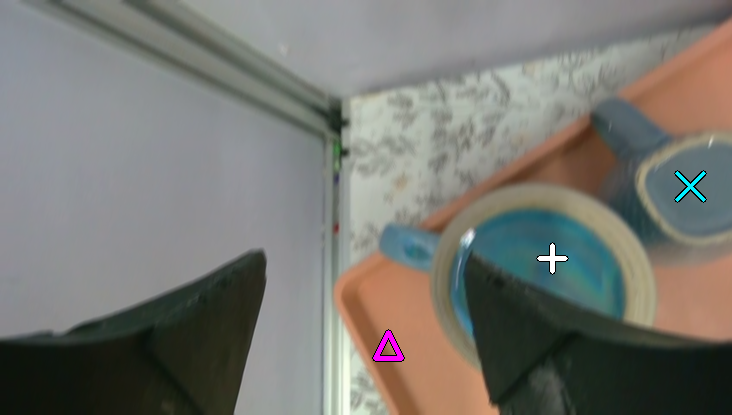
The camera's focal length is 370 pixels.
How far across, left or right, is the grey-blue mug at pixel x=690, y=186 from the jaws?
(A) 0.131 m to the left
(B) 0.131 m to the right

(B) 0.131 m to the right

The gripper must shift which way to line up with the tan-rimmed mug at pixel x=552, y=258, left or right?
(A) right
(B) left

(A) right

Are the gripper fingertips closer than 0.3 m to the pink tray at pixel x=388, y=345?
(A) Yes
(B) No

(A) Yes

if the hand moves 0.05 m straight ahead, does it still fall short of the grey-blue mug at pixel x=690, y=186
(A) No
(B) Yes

(A) No

